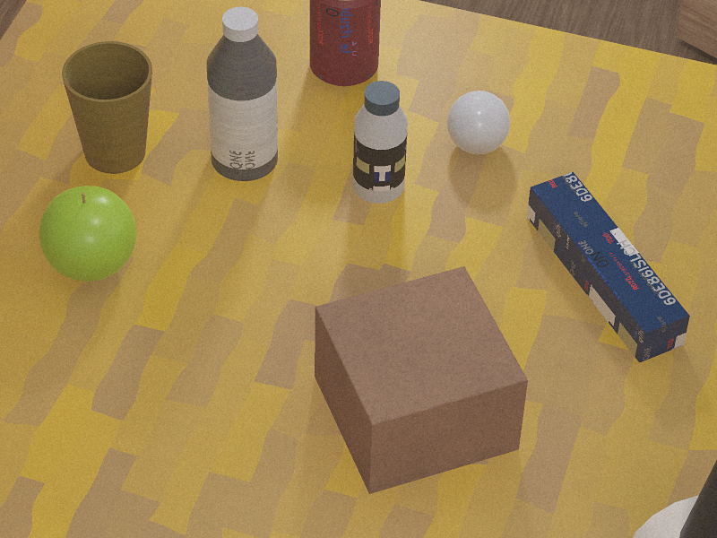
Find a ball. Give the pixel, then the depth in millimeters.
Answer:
(479,122), 1752 millimeters

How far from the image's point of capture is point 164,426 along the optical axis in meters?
1.579

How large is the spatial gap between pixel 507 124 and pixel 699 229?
7.58 inches

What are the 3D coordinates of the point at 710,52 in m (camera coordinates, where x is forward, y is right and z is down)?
(2.811, 0.497, -0.306)

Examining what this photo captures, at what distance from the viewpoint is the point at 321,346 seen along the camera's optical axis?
156.5 cm

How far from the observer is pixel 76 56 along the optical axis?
1729mm

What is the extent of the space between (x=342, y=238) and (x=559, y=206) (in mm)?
189

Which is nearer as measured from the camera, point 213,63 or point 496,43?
point 213,63

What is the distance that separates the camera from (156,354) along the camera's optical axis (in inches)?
64.12

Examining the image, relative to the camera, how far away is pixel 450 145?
1.800 meters

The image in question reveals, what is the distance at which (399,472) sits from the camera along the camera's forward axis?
1.532 meters

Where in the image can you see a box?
[608, 267]

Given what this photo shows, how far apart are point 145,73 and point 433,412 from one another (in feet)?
1.448

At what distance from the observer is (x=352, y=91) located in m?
1.846

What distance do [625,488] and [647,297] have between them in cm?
17.1

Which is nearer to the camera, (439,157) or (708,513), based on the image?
(708,513)

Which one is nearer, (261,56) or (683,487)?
(683,487)

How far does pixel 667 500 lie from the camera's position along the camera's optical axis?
1540mm

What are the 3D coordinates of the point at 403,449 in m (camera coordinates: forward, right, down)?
(1.511, 0.034, 0.137)
